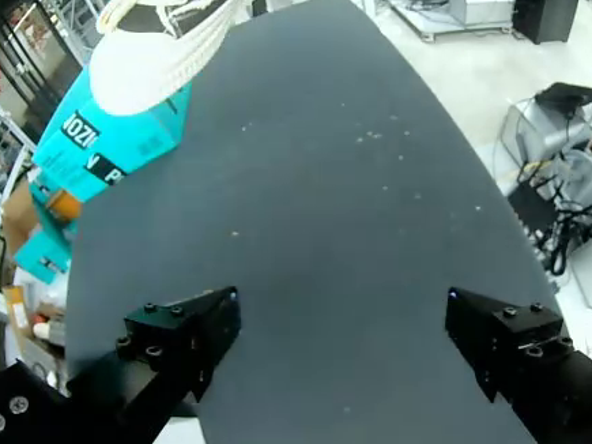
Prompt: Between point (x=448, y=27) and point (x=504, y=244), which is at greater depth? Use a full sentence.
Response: Of point (x=448, y=27) and point (x=504, y=244), the camera is farther from point (x=448, y=27).

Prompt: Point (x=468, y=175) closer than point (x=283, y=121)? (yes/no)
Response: yes

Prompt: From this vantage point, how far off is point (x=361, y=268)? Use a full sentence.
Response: Point (x=361, y=268) lies at roughly 26.3 cm from the camera.

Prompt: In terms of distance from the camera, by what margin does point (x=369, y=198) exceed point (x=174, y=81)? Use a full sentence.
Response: Point (x=369, y=198) is farther from the camera than point (x=174, y=81) by 12.5 cm.

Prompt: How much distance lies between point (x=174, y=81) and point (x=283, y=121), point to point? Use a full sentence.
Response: From point (x=174, y=81) to point (x=283, y=121) it is 23.0 cm.

